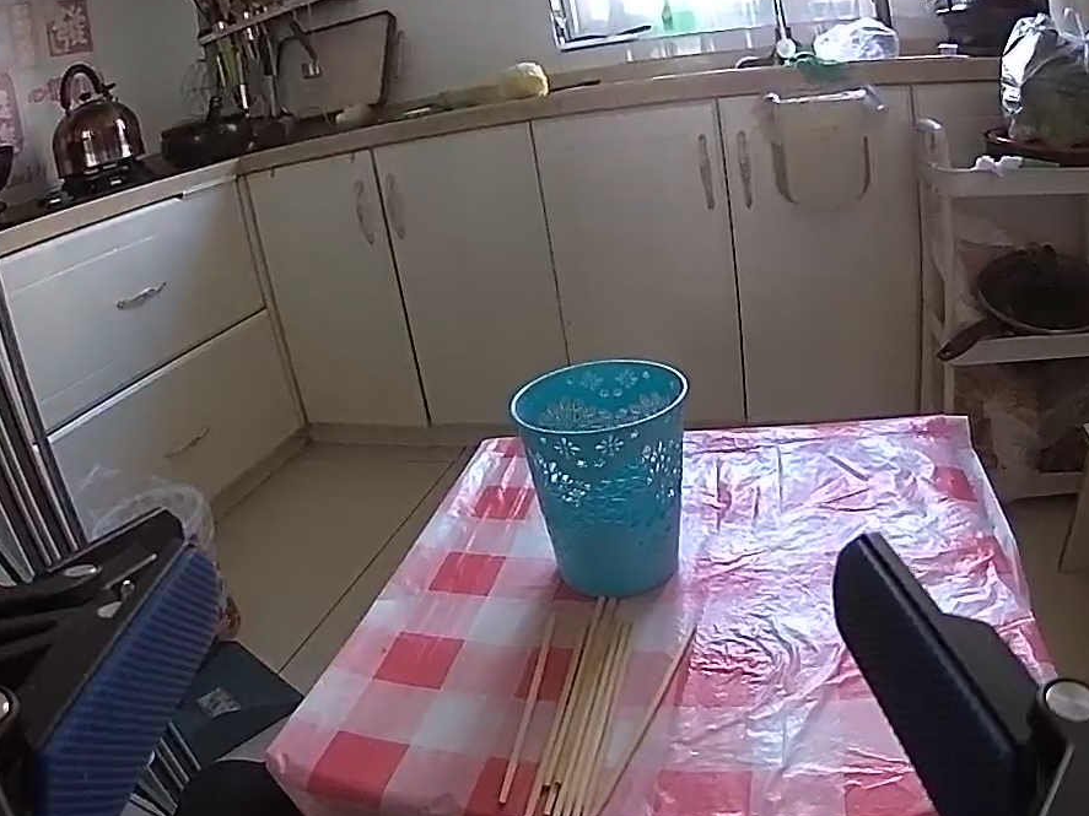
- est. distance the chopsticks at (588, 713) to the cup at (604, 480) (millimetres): 166
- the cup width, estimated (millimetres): 113
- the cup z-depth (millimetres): 532
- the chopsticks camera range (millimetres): 457
